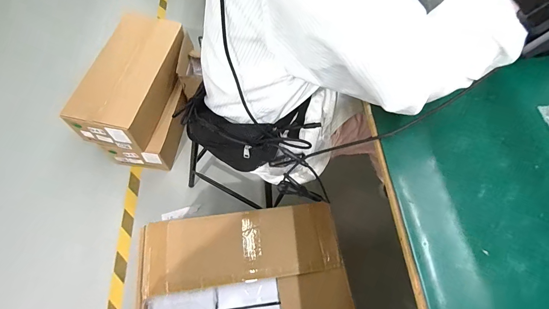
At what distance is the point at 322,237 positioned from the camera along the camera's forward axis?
30.49 inches

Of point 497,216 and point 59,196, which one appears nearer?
point 497,216

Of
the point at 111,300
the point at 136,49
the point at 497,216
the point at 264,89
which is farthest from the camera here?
the point at 136,49

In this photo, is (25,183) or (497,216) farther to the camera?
(25,183)

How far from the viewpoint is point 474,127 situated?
0.470 metres

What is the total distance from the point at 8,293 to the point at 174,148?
0.930 m

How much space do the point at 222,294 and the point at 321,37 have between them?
25.63 inches

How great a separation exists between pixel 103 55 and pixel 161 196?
53.4cm

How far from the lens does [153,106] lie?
40.27 inches

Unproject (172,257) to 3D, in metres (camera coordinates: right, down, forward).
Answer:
(-0.252, 0.254, 0.723)

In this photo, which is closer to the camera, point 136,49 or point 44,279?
point 136,49

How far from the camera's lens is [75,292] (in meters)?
1.359

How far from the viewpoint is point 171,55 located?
1101 mm

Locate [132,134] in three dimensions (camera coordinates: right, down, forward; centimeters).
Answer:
(-46.2, -6.5, 95.3)

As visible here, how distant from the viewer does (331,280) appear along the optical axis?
0.736 metres

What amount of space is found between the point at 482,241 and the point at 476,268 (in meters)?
0.040

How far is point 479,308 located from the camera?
0.346 metres

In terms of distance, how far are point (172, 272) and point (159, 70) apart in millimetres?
684

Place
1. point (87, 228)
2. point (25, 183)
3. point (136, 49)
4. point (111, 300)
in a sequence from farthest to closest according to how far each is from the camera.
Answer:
1. point (87, 228)
2. point (25, 183)
3. point (136, 49)
4. point (111, 300)

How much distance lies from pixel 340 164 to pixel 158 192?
0.700 metres

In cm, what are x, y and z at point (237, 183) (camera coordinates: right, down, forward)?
(-15.0, 11.7, 117.5)

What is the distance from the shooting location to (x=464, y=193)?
1.377 ft

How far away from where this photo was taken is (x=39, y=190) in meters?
1.286
